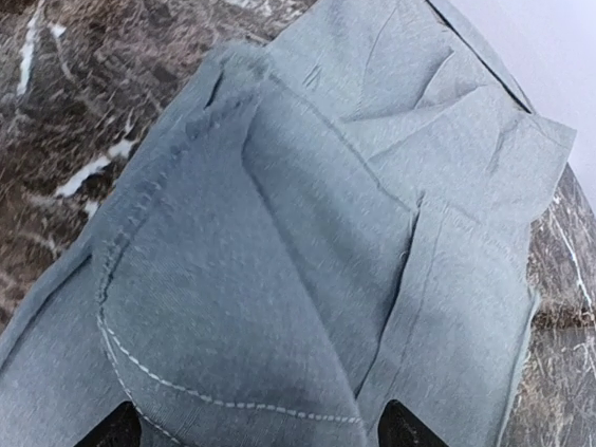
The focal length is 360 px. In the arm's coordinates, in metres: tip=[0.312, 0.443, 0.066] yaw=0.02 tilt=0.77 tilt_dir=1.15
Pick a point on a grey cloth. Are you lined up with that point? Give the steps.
Grey cloth: at (302, 256)
Spot straight below the gripper: (238, 408)
Offset right in the image ≈ 0.029 m
Offset up in the image ≈ 0.054 m
Image right, in the arm's axes = (cos(yaw), sin(yaw)) = (cos(0.02), sin(0.02)) = (1.000, 0.020)
Image up, in the arm's axes = (-sin(yaw), cos(yaw)) = (-0.020, 1.000)
Move = offset right * image right + offset up * image up = 0.029 * (1.000, 0.020) + 0.054 * (-0.020, 1.000) = (0.028, 0.055) m
Goal = tip + move = (0.312, 0.443) + (0.028, 0.055) = (0.340, 0.498) m
Distance to move = sqrt(0.028^2 + 0.055^2) = 0.062 m
Lined up (within 0.02 m)? 0.062 >= 0.02, so no
